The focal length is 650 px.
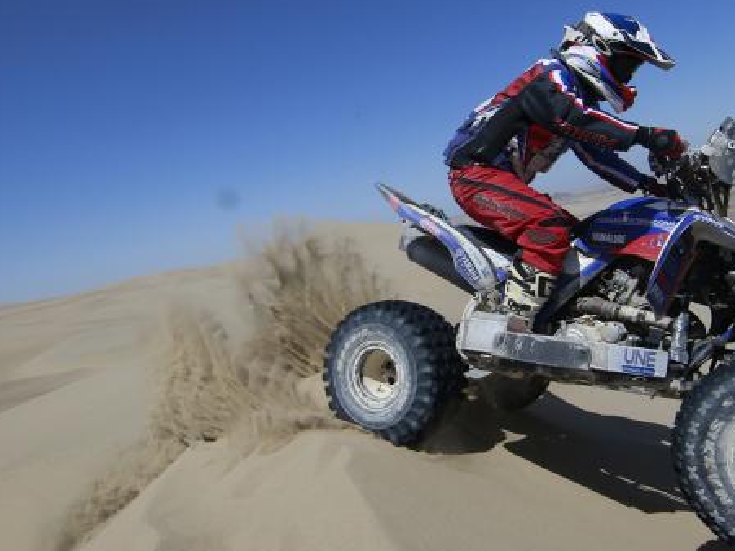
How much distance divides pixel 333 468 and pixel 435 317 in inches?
46.0

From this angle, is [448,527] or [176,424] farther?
[176,424]

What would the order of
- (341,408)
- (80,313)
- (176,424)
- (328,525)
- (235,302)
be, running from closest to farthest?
(328,525), (341,408), (176,424), (235,302), (80,313)

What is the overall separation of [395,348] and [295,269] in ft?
7.48

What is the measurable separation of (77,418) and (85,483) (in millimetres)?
2697

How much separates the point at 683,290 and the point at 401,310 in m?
1.58

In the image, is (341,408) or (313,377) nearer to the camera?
(341,408)

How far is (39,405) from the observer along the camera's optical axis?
32.5 ft

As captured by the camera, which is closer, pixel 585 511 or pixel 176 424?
pixel 585 511

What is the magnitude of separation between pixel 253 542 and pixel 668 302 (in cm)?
230

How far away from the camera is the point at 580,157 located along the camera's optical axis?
4.01 metres

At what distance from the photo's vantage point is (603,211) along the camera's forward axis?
3.64 m

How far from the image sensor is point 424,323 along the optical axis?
12.6 ft

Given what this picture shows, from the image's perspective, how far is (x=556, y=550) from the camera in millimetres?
2759

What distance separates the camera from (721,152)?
3302 mm

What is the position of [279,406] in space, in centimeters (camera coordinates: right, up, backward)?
(-58, -88, -441)

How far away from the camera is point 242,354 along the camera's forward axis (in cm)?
550

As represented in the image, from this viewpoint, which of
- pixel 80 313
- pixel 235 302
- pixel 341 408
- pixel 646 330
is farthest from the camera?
pixel 80 313

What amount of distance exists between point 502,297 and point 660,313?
92cm

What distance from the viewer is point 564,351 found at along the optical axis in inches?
127

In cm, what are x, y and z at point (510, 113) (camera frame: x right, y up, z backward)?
(80, 89, -358)

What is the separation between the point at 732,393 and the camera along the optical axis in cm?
247

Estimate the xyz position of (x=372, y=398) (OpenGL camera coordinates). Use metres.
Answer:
(0.04, -0.75, -3.96)
